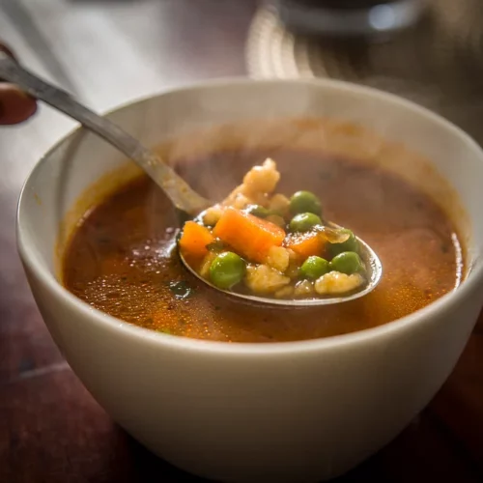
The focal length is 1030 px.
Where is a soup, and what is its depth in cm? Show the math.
Pixel: (192, 308)
Edges: (62, 268), (456, 239)
Span in pixels = sqrt((456 - 62)**2 + (268 - 239)**2) = 395 px
Actual span ~ 10.6 cm
Distance = focal length * actual span / span in pixels = 1030 * 10.6 / 395 = 27.6 cm
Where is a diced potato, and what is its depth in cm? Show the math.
Pixel: (337, 283)
Edges: (315, 286), (363, 280)
Span in pixels = sqrt((363 - 315)**2 + (286 - 280)**2) = 48 px
Actual span ~ 1.2 cm
Distance = focal length * actual span / span in pixels = 1030 * 1.2 / 48 = 25.8 cm
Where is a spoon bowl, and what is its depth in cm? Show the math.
Pixel: (314, 301)
Edges: (190, 272), (382, 274)
Span in pixels = sqrt((382 - 190)**2 + (274 - 272)**2) = 192 px
Actual span ~ 5.0 cm
Distance = focal length * actual span / span in pixels = 1030 * 5.0 / 192 = 26.8 cm
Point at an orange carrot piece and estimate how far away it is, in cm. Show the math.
Pixel: (248, 234)
Edges: (217, 222), (279, 245)
Span in pixels = sqrt((279 - 217)**2 + (245 - 222)**2) = 66 px
Actual span ~ 1.7 cm
Distance = focal length * actual span / span in pixels = 1030 * 1.7 / 66 = 26.5 cm
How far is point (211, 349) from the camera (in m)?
0.201
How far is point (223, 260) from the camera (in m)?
0.257
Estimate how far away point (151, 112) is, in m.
0.299
